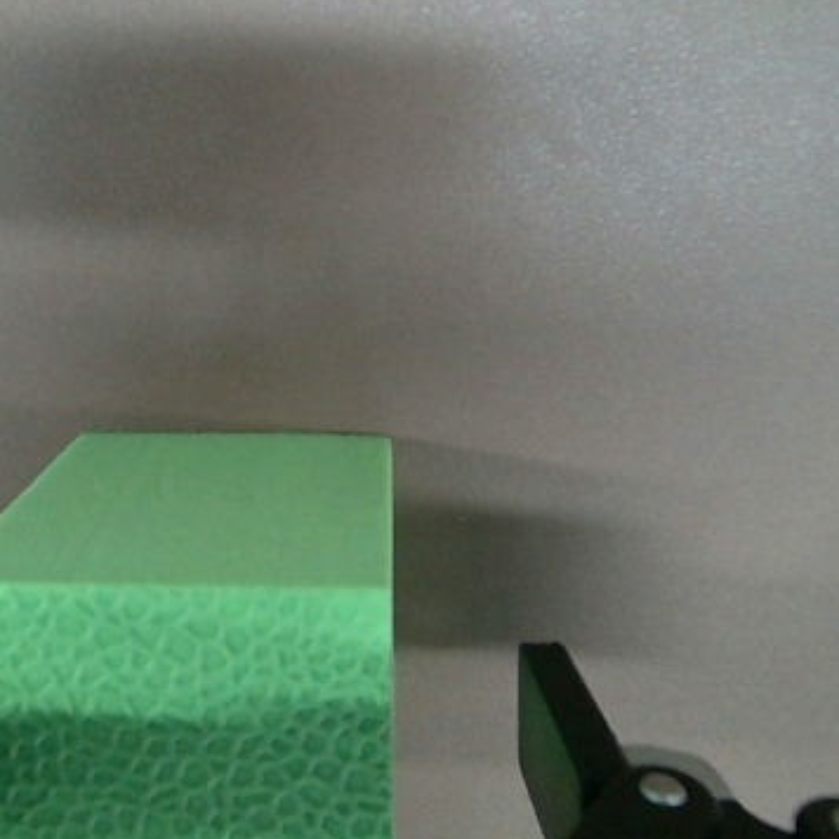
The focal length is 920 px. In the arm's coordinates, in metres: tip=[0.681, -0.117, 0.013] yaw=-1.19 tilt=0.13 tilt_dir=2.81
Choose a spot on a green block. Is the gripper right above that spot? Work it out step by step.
Green block: pixel (182, 705)
Going straight down, the gripper lands at: (266, 660)
Gap right in the picture ≈ -0.005 m
Gap up in the picture ≈ 0.020 m (as if seen from straight overhead; perspective puts the point's pixel below the landing spot)
Picture right, in the arm's axes = (cos(yaw), sin(yaw)) = (cos(-1.19), sin(-1.19)) = (0.372, -0.928)
Picture up, in the arm's axes = (-sin(yaw), cos(yaw)) = (0.928, 0.372)
Move = gap right × picture right + gap up × picture up = -0.005 × (0.372, -0.928) + 0.020 × (0.928, 0.372) = (0.017, 0.012) m
Goal = tip + move = (0.681, -0.117) + (0.017, 0.012) = (0.698, -0.105) m
Length of the move = √(0.017² + 0.012²) = 0.021 m
Lined up (within 0.02 m)? 0.021 ≥ 0.02, so no
